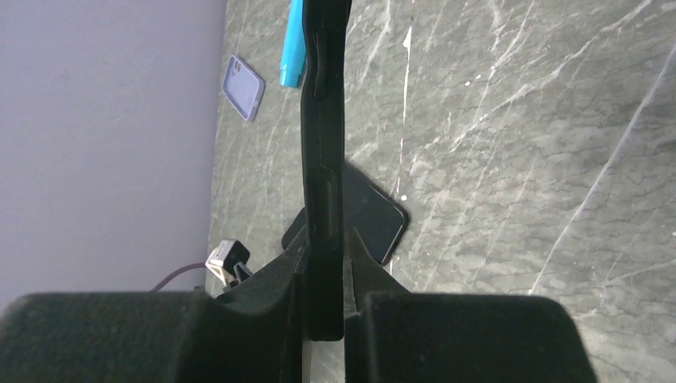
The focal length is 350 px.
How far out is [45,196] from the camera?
587mm

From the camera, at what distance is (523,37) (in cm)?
27.0

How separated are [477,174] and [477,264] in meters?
0.076

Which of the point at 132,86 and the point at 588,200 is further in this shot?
the point at 132,86

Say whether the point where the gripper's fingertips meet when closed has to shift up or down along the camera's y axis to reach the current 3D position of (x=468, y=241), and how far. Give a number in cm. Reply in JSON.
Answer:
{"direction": "down", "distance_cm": 2.5}

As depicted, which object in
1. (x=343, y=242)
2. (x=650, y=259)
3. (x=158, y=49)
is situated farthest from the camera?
(x=158, y=49)

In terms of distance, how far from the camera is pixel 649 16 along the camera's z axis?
21.4 cm

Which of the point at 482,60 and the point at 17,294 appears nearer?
the point at 482,60

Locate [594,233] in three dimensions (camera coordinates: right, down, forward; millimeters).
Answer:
(167, 29, 229)

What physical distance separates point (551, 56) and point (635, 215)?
12.5cm

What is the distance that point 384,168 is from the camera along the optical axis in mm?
371

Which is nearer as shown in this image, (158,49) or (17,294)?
(17,294)

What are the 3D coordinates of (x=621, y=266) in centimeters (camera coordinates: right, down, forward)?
(17.6, 4.8, 21.7)

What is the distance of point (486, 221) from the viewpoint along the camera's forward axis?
0.284 metres

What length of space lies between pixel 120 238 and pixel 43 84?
11.57 inches

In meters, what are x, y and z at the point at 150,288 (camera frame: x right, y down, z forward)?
(-0.400, 0.203, 0.708)

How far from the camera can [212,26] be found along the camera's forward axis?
0.750 m

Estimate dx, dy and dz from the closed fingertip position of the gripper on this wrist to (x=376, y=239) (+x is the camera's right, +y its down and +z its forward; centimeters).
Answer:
(4.0, 3.4, 21.4)

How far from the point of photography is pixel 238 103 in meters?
0.644

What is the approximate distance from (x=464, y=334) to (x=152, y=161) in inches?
30.49

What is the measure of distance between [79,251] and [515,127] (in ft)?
2.400

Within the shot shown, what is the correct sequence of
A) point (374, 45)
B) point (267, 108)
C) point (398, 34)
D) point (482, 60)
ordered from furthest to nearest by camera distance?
point (267, 108)
point (374, 45)
point (398, 34)
point (482, 60)

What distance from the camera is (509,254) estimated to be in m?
0.269

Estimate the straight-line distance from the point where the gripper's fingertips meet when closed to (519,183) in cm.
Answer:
18.6

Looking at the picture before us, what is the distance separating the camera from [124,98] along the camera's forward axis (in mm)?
654

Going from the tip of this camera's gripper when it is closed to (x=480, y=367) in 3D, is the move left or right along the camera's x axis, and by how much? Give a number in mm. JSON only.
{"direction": "right", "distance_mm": 17}

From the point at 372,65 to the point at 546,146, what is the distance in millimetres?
213
